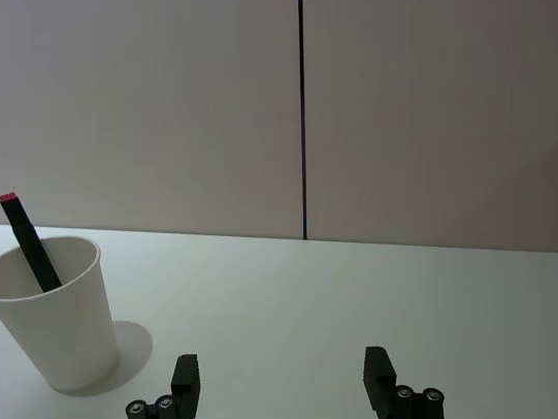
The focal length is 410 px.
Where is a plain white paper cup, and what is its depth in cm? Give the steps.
Location: (61, 326)
Edges: (18, 343), (101, 275)
Apparent size = sqrt((101 - 18)^2 + (343 - 275)^2) = 107 px
Actual size: about 7.9 cm
Depth = focal length * actual size / apparent size = 410 * 7.9 / 107 = 30.3 cm
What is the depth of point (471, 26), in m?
0.366
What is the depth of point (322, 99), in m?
0.435
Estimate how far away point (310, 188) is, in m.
0.497
